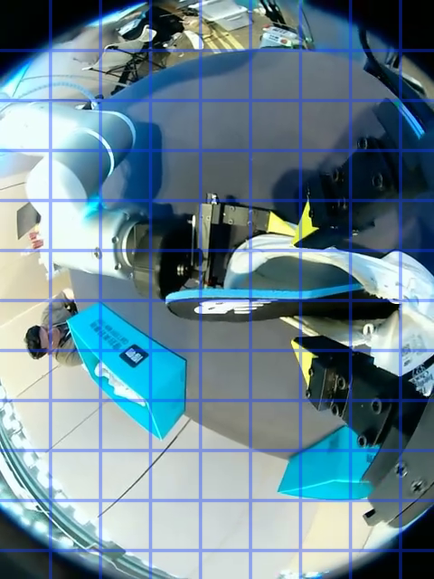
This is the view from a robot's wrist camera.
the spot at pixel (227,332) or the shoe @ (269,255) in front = The shoe @ (269,255).
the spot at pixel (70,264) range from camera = 8.9 inches.
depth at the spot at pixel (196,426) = 55.3 inches.
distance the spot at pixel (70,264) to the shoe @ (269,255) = 11.1 inches.
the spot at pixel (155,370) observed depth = 14.8 inches.
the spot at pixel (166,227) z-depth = 6.5 inches.
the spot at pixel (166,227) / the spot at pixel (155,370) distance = 12.8 inches.
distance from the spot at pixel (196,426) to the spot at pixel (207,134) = 74.4 inches.
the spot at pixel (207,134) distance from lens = 8.3 inches.
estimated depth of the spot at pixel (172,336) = 16.1 inches.
